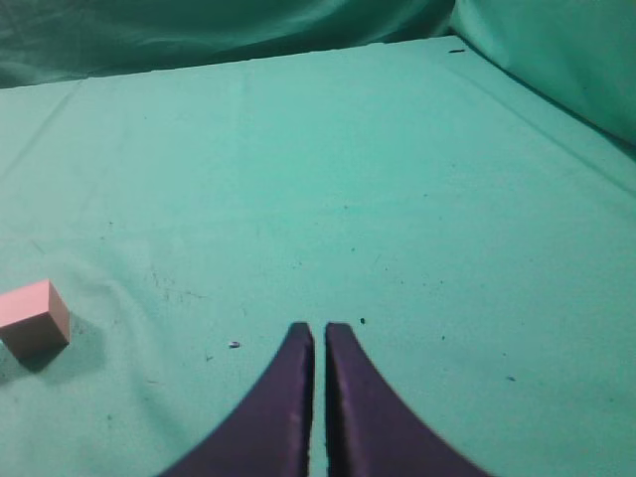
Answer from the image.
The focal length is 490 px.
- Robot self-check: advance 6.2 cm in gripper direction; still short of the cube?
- yep
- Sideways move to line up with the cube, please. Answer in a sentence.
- Compared with the fingertips, the cube sits off to the side by 15.4 cm to the left.
